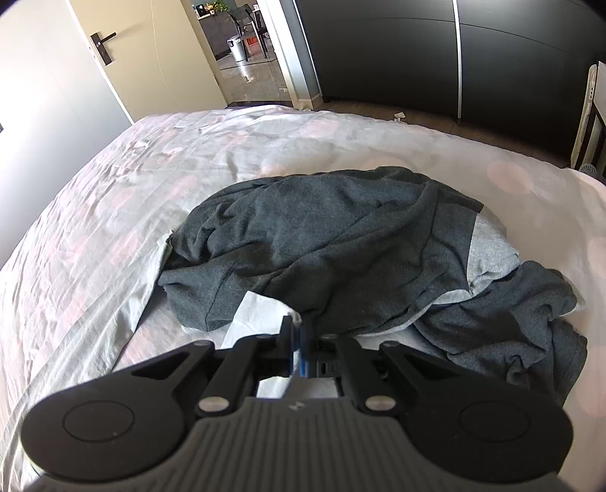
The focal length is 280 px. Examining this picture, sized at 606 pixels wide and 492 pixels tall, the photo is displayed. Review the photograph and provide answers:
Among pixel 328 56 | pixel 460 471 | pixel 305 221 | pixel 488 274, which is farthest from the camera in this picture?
pixel 328 56

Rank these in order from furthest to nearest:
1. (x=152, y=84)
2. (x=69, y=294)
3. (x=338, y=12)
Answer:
(x=152, y=84) > (x=338, y=12) > (x=69, y=294)

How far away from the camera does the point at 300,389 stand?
22.0cm

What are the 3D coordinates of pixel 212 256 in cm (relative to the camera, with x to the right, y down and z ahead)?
(-9.7, 0.3, 31.2)

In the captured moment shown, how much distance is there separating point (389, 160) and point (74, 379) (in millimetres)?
571

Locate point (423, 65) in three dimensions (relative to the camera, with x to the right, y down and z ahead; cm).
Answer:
(58.8, -88.7, 101.5)

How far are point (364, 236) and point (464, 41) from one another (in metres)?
1.215

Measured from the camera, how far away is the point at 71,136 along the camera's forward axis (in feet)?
4.170

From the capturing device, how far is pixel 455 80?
0.968m

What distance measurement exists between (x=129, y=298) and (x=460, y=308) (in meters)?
0.385

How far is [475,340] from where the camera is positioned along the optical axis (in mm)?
195

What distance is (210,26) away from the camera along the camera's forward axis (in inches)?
126.85

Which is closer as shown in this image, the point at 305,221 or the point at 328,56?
the point at 305,221

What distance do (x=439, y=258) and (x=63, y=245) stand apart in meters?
0.770

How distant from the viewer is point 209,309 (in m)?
0.283

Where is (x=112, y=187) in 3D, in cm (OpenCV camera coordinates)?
(-48.0, -17.5, 60.8)

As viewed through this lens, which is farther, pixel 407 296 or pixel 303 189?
pixel 303 189

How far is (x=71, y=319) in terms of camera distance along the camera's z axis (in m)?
0.365

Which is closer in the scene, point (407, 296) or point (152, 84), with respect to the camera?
point (407, 296)

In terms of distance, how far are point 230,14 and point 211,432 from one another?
428.3 cm

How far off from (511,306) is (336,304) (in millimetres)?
161

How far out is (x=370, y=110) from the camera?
140.6cm

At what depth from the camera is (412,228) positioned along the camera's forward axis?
243 millimetres
